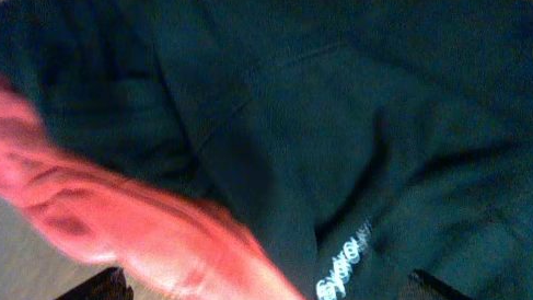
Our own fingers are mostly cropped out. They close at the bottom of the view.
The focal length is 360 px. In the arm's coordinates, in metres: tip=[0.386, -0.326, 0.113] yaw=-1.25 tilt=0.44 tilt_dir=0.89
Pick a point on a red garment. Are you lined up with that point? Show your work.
Red garment: pixel (109, 219)
Going straight down, the gripper lands at: (308, 213)
Gap right in the image: about -0.104 m
Gap up in the image: about -0.005 m
Image right, in the arm's axes = (cos(yaw), sin(yaw)) = (cos(-1.25), sin(-1.25)) = (0.315, -0.949)
Image up, in the arm's axes = (-sin(yaw), cos(yaw)) = (0.949, 0.315)
Move = gap right * image right + gap up * image up = -0.104 * (0.315, -0.949) + (-0.005) * (0.949, 0.315) = (-0.038, 0.097) m
New position = tip + move = (0.386, -0.326) + (-0.038, 0.097) = (0.348, -0.229) m
Length of the move = sqrt((-0.038)^2 + 0.097^2) = 0.104 m
Lined up (within 0.02 m)? 0.104 >= 0.02, so no
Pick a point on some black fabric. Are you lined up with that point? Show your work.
Black fabric: pixel (344, 96)
Going straight down, the gripper lands at: (308, 213)
Gap right in the image: about 0.016 m
Gap up in the image: about 0.061 m
Image right, in the arm's axes = (cos(yaw), sin(yaw)) = (cos(-1.25), sin(-1.25)) = (0.315, -0.949)
Image up, in the arm's axes = (-sin(yaw), cos(yaw)) = (0.949, 0.315)
Move = gap right * image right + gap up * image up = 0.016 * (0.315, -0.949) + 0.061 * (0.949, 0.315) = (0.063, 0.004) m
New position = tip + move = (0.386, -0.326) + (0.063, 0.004) = (0.449, -0.322) m
Length of the move = sqrt(0.063^2 + 0.004^2) = 0.063 m
Lined up (within 0.02 m)? 0.063 >= 0.02, so no
